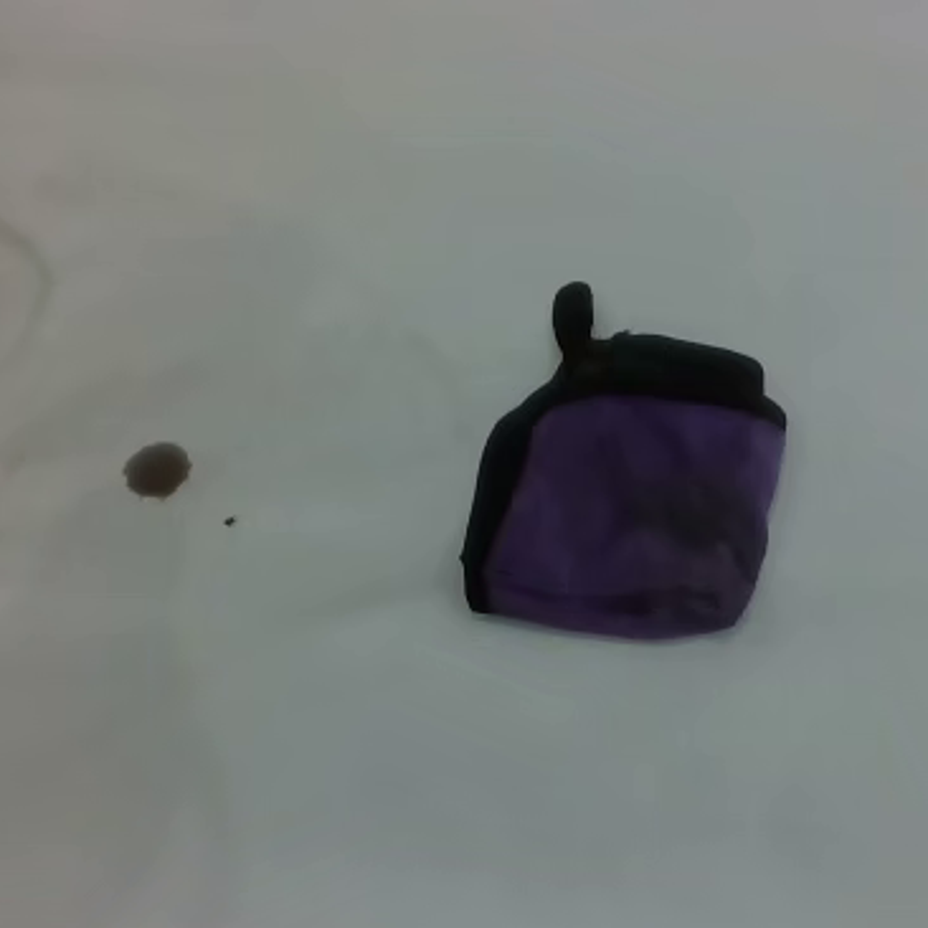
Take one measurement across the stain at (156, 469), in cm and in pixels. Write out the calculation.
Physical size ≈ 2.5 cm
Edges: (135, 492), (179, 447)
Apparent size = √((179 - 135)² + (492 - 447)²) = 63 px
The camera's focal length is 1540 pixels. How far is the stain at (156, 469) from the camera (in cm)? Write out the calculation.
Depth = focal length × physical size / apparent size = 1540 × 2.5 / 63 = 61.1 cm
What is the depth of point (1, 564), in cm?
57.5
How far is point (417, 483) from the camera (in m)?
0.58
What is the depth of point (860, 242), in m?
0.63
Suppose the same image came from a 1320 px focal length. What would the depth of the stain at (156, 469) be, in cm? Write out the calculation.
Depth = focal length × physical size / apparent size = 1320 × 2.5 / 63 = 52.4 cm
